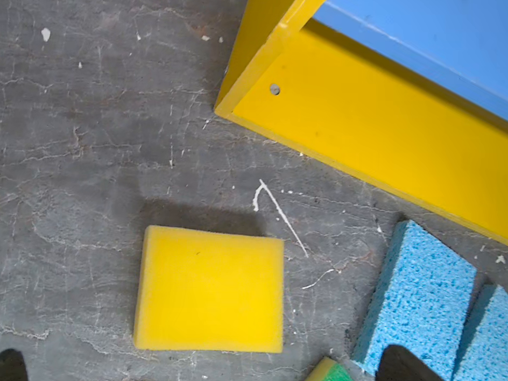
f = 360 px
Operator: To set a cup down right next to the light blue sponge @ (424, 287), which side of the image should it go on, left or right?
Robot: right
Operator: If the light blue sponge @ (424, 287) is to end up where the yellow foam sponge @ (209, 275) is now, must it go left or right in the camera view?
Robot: left
